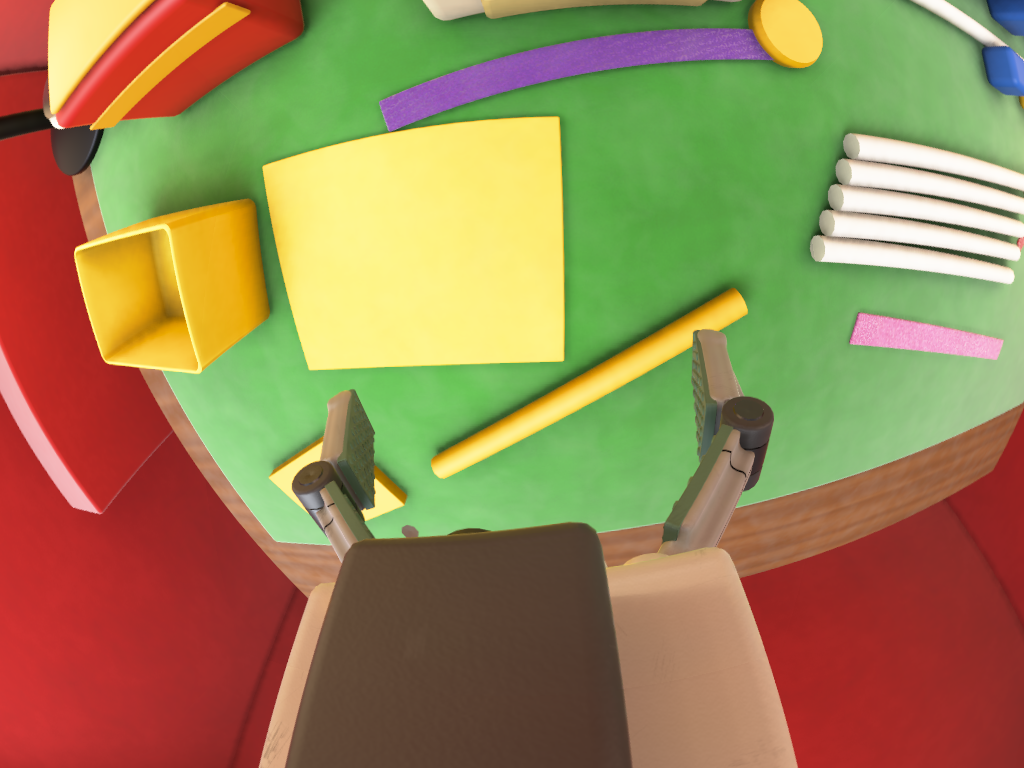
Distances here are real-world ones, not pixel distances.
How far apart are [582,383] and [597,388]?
1.5cm

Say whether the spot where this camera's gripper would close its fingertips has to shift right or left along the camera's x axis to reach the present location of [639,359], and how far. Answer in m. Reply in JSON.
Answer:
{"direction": "right", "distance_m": 0.110}

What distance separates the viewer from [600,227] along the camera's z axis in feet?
1.02

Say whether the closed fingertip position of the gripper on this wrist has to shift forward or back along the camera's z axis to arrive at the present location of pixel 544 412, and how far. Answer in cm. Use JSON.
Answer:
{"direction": "forward", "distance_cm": 22.0}

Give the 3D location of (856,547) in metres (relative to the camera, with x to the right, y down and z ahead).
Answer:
(1.861, 0.883, 1.442)

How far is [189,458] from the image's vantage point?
146.7cm

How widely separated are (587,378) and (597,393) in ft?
0.06

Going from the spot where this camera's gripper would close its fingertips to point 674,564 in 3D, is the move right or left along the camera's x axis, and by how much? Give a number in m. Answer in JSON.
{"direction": "right", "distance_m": 0.021}

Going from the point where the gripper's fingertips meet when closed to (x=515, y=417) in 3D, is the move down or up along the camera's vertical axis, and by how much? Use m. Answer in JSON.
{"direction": "down", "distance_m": 0.033}

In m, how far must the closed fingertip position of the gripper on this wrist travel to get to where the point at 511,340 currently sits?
0.21

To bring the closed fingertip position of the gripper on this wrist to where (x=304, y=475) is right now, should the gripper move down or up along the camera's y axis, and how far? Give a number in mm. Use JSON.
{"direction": "down", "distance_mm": 29}

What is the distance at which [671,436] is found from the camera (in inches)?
16.55

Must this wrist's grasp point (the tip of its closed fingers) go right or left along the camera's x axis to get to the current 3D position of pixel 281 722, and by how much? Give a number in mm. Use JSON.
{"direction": "left", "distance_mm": 40}

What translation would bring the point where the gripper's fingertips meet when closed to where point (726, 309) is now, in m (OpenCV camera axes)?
(0.186, -0.066, 0.155)

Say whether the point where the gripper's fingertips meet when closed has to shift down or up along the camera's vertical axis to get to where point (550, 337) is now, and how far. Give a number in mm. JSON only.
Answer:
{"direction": "up", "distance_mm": 43}

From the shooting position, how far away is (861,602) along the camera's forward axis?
119.0 centimetres

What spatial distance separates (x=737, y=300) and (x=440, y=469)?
34.5 centimetres

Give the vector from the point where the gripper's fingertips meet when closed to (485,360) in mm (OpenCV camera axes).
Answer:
(-30, -22, 218)

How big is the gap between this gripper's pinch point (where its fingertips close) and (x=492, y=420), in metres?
0.26

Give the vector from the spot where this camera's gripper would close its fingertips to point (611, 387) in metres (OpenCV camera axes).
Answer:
(0.087, 0.003, 0.201)
